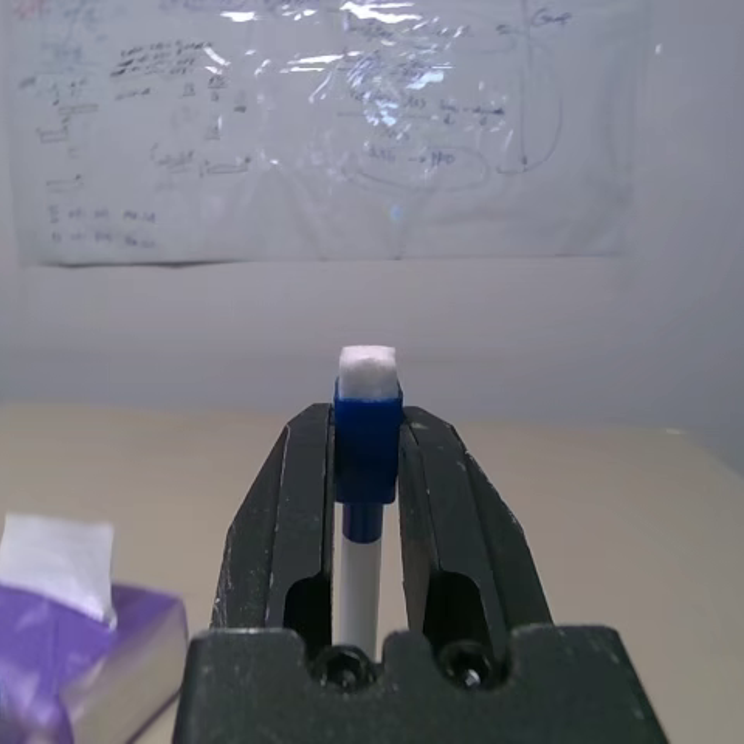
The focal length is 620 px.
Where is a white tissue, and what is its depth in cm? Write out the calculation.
Location: (56, 558)
Edges: (52, 598), (74, 520)
Size in pixels = sqrt((74 - 52)**2 + (598 - 520)**2) = 81 px
True size ~ 4.8 cm
Depth = focal length * true size / size in pixels = 620 * 4.8 / 81 = 36.7 cm
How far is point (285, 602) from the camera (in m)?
0.075
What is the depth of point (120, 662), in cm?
34.1
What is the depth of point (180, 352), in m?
1.506
